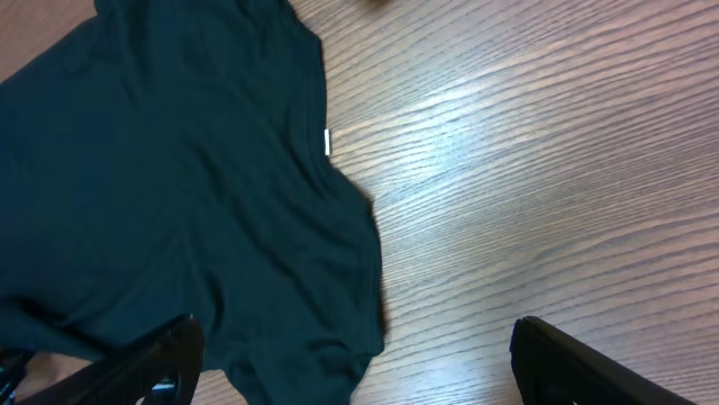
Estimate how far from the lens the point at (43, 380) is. 52.4cm
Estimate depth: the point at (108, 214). 46.4cm
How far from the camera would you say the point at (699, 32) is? 27.2cm
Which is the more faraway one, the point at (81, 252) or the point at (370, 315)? the point at (81, 252)
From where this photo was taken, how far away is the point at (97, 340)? 48.8cm
